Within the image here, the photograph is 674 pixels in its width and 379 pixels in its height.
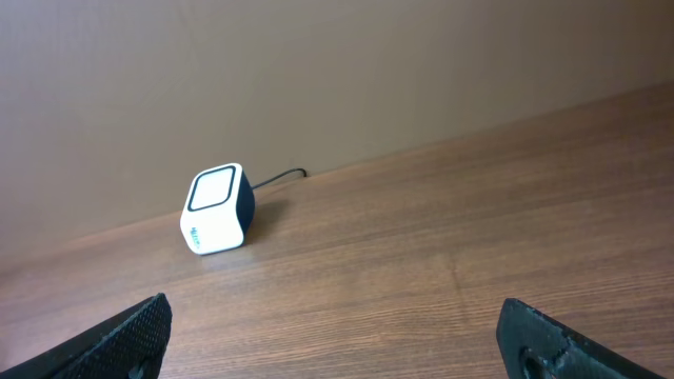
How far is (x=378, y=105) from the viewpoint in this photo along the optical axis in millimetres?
573

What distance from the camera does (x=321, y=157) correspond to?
0.623 metres

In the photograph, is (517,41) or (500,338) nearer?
(500,338)

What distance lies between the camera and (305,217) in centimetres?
51.1

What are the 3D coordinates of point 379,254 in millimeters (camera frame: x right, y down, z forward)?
(52, 75, 388)

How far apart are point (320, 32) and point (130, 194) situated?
0.485m

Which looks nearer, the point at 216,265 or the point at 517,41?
the point at 216,265

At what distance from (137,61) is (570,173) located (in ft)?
2.131

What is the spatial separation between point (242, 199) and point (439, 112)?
35.2cm

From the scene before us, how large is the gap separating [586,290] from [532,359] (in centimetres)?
25.0

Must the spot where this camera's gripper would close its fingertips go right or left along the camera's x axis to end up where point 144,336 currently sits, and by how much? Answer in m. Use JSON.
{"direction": "left", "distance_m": 0.046}

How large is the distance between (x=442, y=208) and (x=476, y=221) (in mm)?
50

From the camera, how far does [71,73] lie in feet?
1.850

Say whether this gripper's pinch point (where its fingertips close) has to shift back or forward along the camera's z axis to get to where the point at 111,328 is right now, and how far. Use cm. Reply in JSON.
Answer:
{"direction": "back", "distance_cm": 2.3}

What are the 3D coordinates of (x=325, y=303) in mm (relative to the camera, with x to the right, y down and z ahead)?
(-8, 117, 345)

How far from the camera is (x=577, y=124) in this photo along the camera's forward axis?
1.656 ft

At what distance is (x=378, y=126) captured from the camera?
590mm

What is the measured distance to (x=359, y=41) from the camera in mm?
525

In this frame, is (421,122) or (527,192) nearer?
(527,192)

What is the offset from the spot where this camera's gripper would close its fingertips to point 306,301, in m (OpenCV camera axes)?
(-0.028, 0.084, 0.262)

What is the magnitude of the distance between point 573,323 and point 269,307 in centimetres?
27.3

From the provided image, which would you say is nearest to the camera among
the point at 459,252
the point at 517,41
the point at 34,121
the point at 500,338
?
the point at 500,338

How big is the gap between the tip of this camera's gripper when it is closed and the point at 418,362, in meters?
0.205

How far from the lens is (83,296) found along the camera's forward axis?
507 mm

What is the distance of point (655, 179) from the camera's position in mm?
357

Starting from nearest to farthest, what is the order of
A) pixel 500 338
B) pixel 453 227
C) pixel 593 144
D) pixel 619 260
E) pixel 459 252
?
pixel 500 338 < pixel 619 260 < pixel 459 252 < pixel 453 227 < pixel 593 144

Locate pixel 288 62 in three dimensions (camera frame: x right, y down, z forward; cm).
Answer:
(-7.3, -20.0, 54.4)
